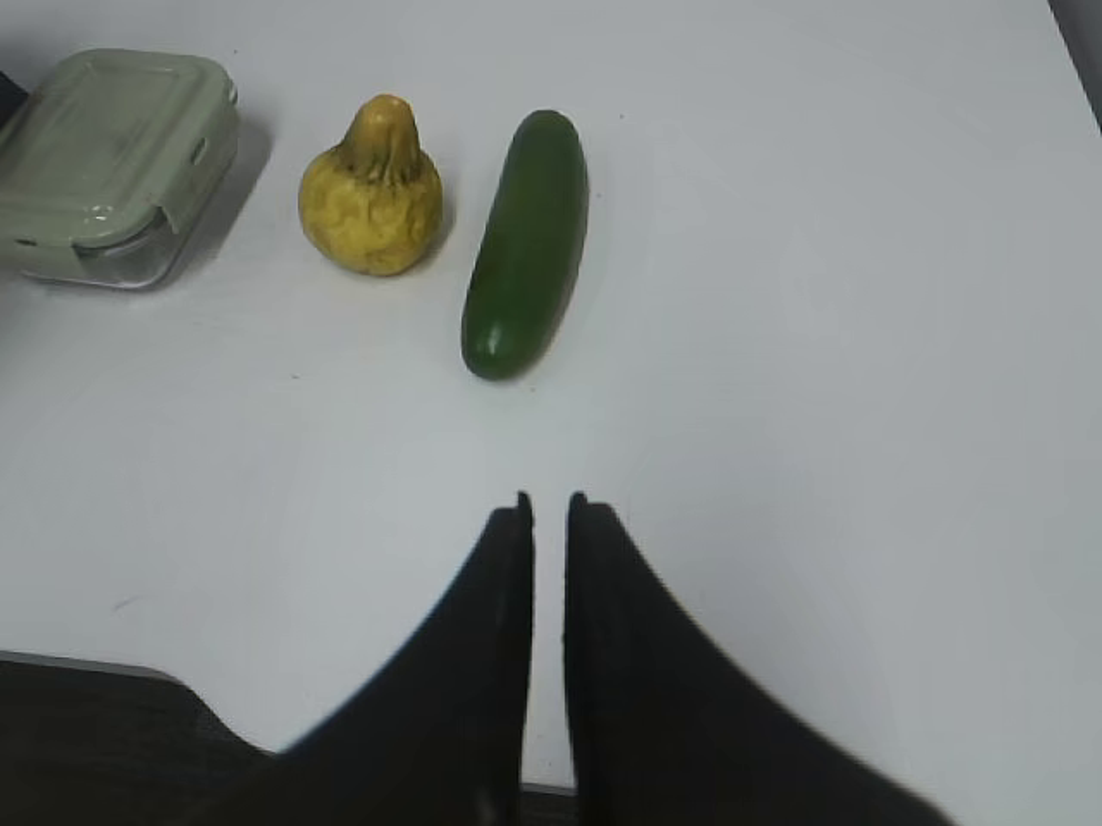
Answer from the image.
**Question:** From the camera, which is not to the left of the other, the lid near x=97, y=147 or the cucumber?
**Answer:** the cucumber

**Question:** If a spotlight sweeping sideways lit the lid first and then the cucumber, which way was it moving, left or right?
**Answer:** right

